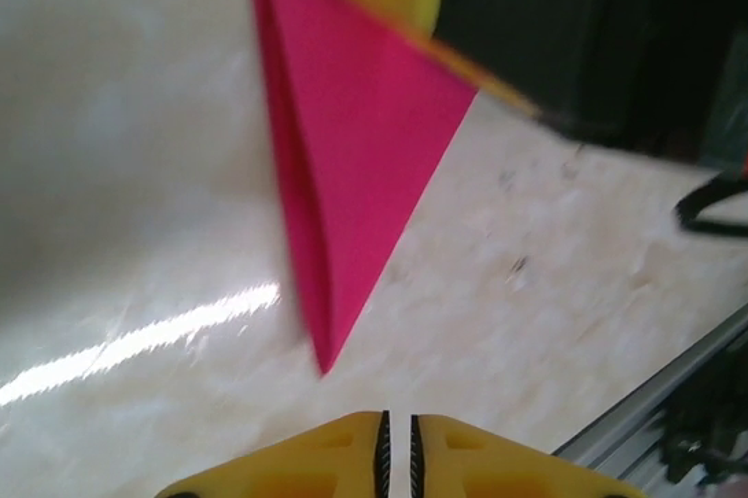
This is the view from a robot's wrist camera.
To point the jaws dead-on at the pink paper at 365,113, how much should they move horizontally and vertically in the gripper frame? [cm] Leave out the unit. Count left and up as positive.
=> (1.0, 3.8)
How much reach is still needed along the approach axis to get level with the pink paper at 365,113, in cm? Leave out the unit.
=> 8.3
